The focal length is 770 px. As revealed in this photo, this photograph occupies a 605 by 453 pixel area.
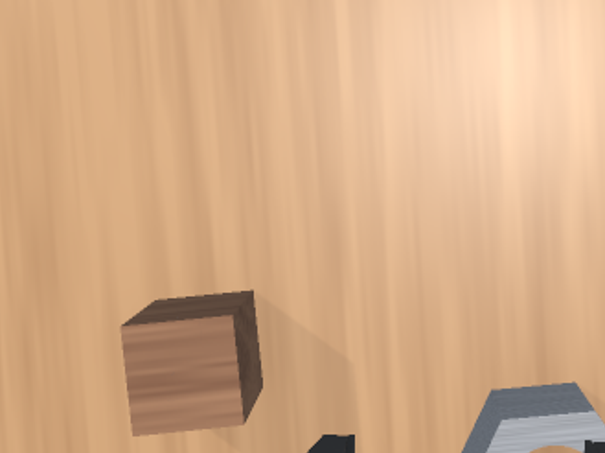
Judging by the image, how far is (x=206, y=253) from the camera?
205 millimetres

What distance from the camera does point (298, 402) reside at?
208 mm

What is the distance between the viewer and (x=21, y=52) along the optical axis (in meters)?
0.204

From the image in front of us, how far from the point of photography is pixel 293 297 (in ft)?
0.671

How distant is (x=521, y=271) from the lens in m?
0.196

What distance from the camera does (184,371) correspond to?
0.602 feet

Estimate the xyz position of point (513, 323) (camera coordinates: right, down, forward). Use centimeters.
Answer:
(5.5, 2.5, 19.8)

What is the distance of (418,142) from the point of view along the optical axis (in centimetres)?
19.5

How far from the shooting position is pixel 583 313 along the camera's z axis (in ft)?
0.643

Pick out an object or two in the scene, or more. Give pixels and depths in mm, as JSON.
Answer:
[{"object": "cube", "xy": [192, 363], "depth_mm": 183}]
